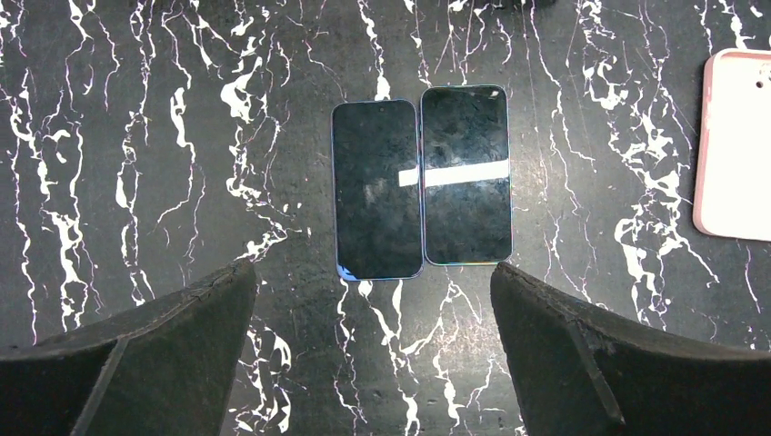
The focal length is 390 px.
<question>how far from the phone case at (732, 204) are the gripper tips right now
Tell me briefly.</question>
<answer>33.2 centimetres away.</answer>
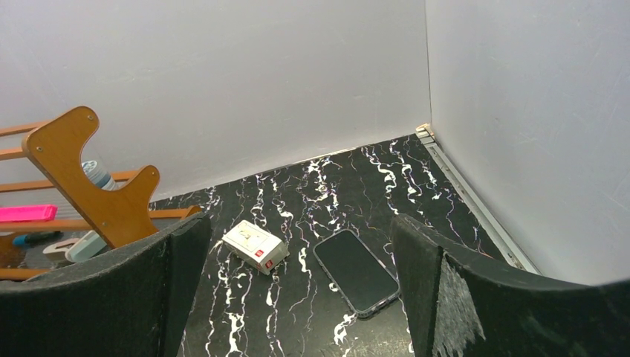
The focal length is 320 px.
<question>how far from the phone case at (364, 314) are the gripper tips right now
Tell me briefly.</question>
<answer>32.6 centimetres away.</answer>
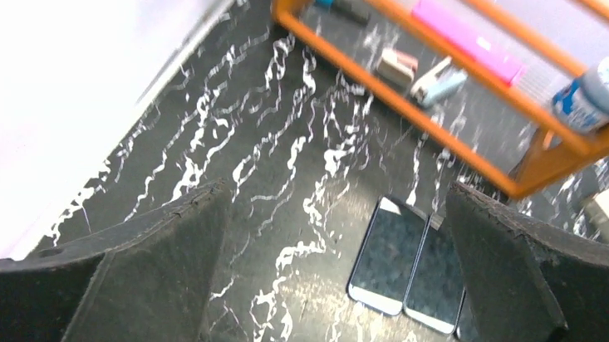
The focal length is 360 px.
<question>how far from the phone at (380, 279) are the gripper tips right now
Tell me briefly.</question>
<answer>33.4 centimetres away.</answer>
